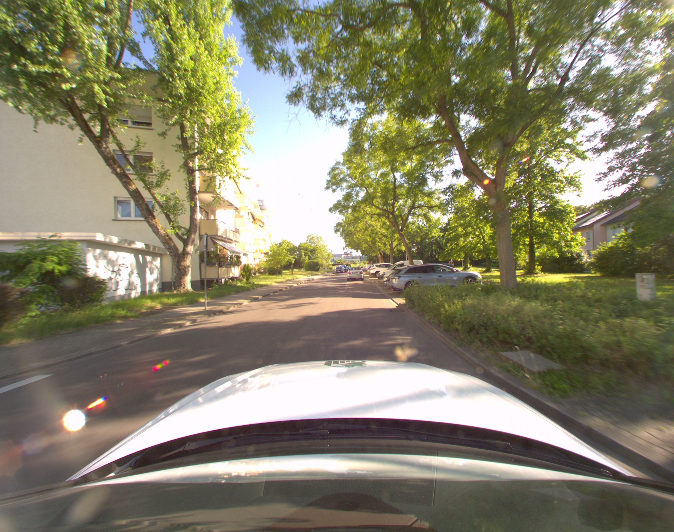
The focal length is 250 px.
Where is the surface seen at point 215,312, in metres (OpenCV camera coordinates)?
(-4.87, 1.82, 9.75)

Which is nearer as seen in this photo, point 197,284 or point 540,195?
point 197,284

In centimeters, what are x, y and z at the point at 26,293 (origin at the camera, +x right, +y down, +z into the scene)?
(-766, 69, 614)

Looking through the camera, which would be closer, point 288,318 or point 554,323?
point 554,323

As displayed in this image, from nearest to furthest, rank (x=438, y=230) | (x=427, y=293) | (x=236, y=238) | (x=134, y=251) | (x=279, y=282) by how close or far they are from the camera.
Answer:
1. (x=427, y=293)
2. (x=134, y=251)
3. (x=236, y=238)
4. (x=279, y=282)
5. (x=438, y=230)

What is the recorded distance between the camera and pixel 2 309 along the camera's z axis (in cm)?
555

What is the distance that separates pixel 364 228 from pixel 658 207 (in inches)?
953

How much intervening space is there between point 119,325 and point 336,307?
672 cm

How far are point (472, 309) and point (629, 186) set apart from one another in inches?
438

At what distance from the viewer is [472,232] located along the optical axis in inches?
1153

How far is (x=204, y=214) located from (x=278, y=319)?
15.1 metres

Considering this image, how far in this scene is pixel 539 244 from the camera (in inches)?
812

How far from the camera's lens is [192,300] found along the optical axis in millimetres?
11671

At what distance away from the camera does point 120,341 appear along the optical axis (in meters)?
5.88

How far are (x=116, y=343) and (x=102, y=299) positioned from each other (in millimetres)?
4622

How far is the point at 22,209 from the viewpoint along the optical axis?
13832mm

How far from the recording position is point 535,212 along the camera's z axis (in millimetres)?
22128

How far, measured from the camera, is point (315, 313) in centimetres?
839

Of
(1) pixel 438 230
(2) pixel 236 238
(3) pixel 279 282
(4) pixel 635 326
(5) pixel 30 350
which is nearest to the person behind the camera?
(4) pixel 635 326

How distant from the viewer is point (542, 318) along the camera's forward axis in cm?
458

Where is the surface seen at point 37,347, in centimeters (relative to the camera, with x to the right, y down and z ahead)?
(-645, 173, 534)

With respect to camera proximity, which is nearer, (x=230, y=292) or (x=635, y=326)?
(x=635, y=326)

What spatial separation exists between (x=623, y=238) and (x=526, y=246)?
53.7 ft
